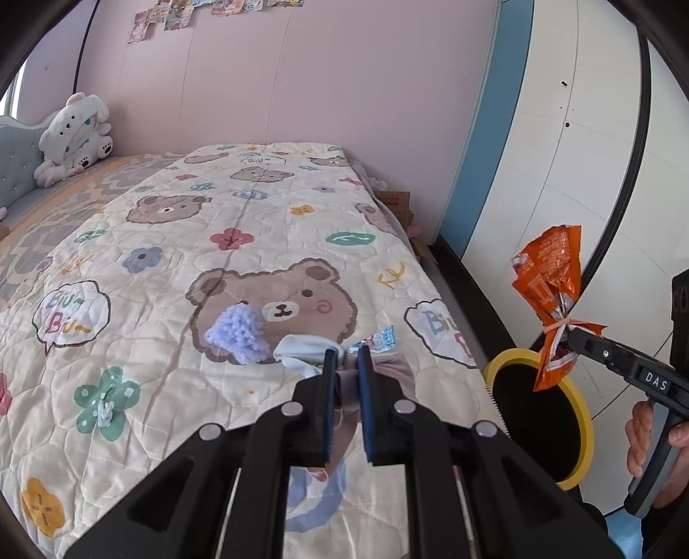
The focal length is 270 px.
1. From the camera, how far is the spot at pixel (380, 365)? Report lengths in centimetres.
13.6 centimetres
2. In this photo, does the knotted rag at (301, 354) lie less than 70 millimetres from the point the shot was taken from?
no
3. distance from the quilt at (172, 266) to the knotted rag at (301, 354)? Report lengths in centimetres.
35.3 centimetres
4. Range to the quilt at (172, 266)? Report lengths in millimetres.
364 millimetres
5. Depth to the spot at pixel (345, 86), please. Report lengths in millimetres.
1162 millimetres
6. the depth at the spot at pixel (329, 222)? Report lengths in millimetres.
581 millimetres
